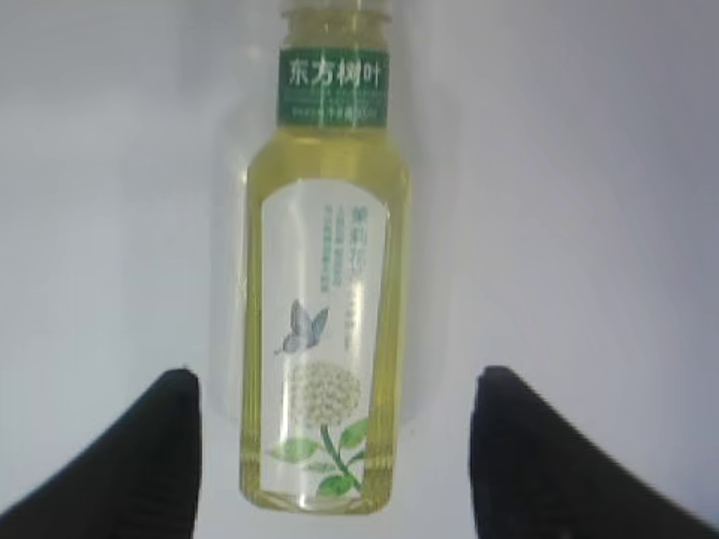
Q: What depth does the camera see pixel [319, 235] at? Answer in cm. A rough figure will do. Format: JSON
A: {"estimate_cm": 25}
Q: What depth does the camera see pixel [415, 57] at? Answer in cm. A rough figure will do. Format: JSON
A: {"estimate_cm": 30}
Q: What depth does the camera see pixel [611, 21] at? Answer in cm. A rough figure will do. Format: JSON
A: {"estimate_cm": 30}
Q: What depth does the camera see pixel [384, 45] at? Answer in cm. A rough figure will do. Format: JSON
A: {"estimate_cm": 26}
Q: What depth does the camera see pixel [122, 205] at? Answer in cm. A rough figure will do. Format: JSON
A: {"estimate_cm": 31}
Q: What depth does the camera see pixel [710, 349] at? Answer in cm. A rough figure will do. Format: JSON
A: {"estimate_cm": 33}
